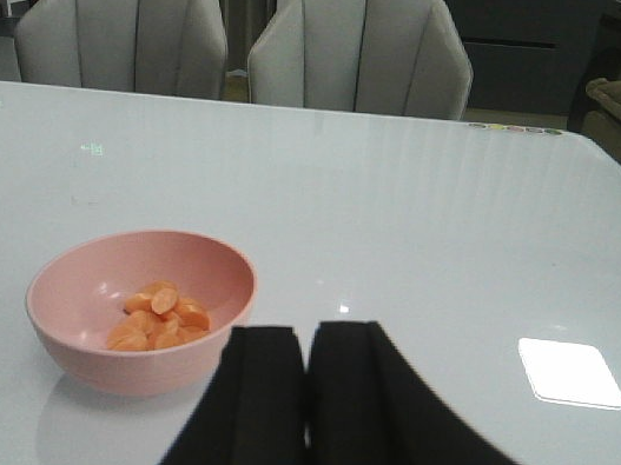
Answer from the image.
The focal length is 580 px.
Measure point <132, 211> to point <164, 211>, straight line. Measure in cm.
Approx. 3.0 centimetres
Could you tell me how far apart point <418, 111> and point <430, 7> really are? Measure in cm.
Approx. 22.1 centimetres
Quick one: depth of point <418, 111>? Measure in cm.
Approx. 126.1 centimetres
